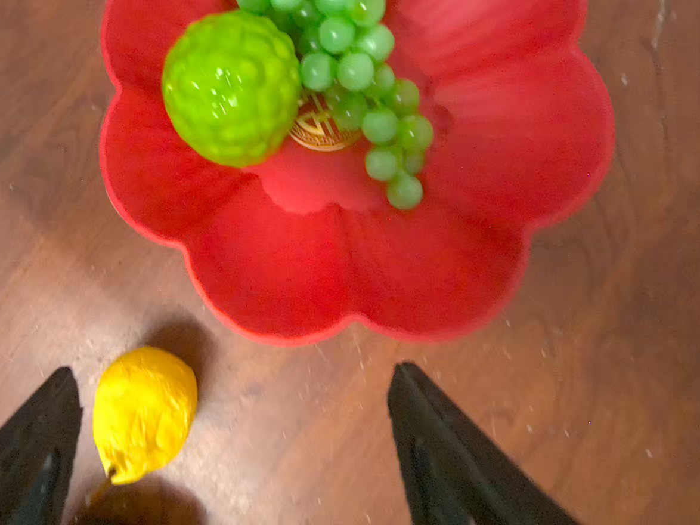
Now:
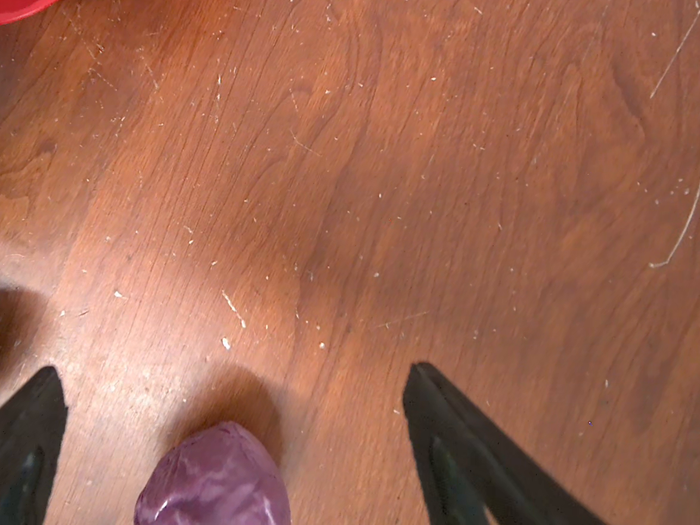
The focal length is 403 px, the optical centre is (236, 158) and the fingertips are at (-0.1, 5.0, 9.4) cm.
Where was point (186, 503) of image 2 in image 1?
out of view
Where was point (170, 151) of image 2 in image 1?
[363, 434]
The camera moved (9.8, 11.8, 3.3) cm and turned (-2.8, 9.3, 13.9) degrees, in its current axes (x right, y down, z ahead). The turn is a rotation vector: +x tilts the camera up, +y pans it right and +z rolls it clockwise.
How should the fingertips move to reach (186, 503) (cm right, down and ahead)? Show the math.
Same point in image 1: out of view, so can't triangulate
Depth by eye ≈ 14.6 cm
Right of the camera ≈ -1.8 cm
Down from the camera ≈ 11.8 cm
From the fingertips = (right, down, depth) − fingertips = (-1.8, 11.8, 14.6) − (-0.1, 5.0, 9.4) = (-1.7, 6.8, 5.2) cm
Would the fingertips close on that exact spot? no
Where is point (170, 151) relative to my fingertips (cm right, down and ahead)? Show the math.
Same point in image 1: (363, 434)
Lens distortion: small, but non-square pixels can throw off triangulation
Depth by eye ≈ 20.6 cm
Right of the camera = (x − centre x) × depth / focal length = (170 − 236) × 20.6 / 403 = -3.4 cm
Down from the camera = (y − centre y) × depth / focal length = (151 − 158) × 20.6 / 403 = -0.4 cm
From the fingertips = (right, down, depth) − fingertips = (-3.4, -0.4, 20.6) − (-0.1, 5.0, 9.4) = (-3.3, -5.4, 11.2) cm
Would the fingertips close on that exact spot? no
